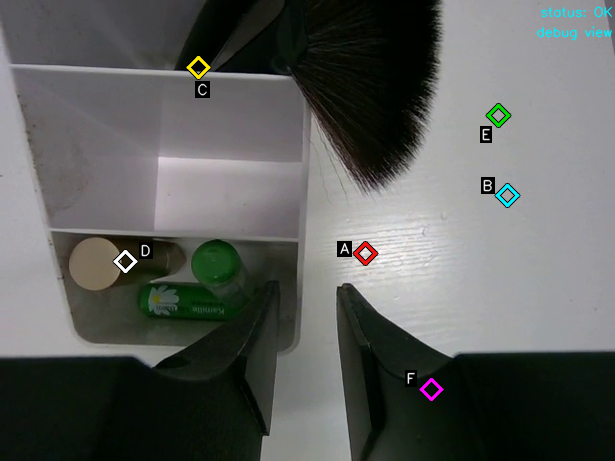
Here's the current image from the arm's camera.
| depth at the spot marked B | 0.233 meters |
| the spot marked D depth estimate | 0.145 meters |
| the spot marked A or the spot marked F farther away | the spot marked A |
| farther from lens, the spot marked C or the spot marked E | the spot marked E |
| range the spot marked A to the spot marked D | 0.134 meters |
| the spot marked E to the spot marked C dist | 0.187 meters |
